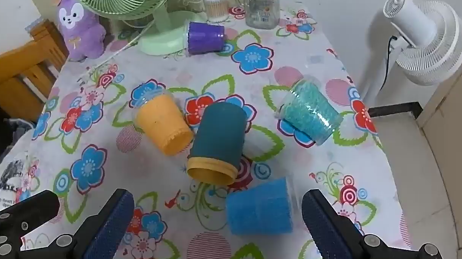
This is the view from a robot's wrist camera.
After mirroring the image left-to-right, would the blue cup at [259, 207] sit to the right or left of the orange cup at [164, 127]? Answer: left
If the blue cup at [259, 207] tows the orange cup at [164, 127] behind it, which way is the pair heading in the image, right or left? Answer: right
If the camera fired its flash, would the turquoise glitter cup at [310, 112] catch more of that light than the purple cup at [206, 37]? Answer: yes
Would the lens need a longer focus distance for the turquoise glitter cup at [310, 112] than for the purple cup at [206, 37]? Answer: no
